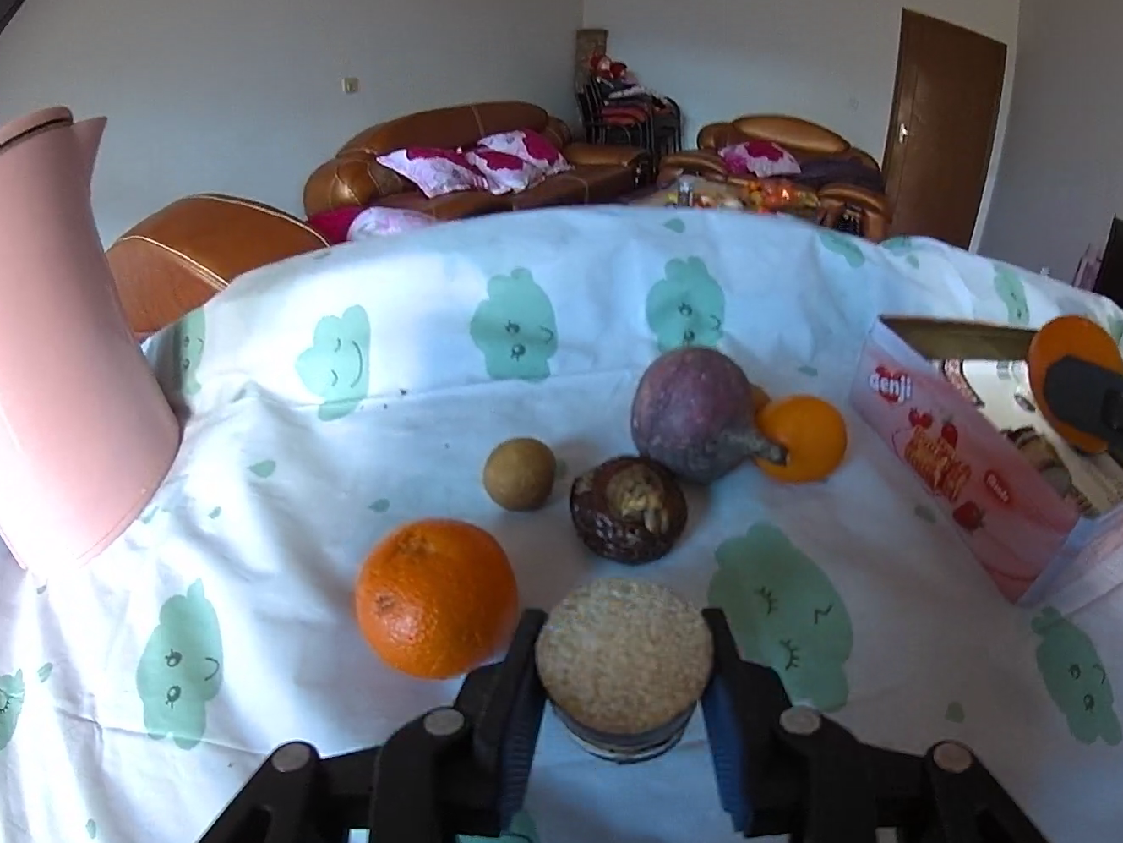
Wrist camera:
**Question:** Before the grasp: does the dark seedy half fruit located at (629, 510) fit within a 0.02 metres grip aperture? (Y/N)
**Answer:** N.

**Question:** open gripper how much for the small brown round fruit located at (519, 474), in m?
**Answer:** 0.026 metres.

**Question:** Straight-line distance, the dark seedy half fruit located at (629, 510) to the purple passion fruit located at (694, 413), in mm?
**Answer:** 39 millimetres.

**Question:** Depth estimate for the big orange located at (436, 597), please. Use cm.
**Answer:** 12.4 centimetres.

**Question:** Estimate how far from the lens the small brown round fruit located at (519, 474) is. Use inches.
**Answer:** 6.9 inches.

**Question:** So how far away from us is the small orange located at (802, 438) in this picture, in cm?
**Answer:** 18.6 centimetres.

